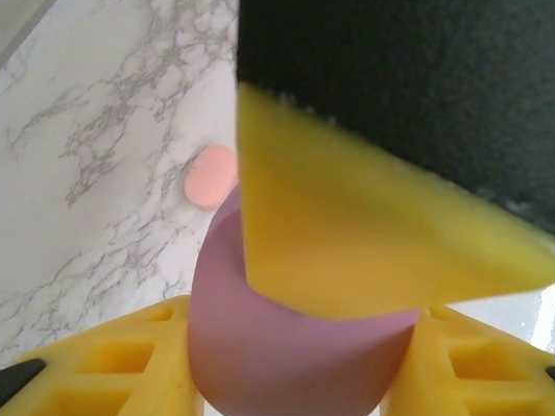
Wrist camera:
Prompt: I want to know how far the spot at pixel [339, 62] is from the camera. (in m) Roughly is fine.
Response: around 0.03 m

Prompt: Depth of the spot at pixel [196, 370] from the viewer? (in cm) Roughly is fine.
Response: around 8 cm

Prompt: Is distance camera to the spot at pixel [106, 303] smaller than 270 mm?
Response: no

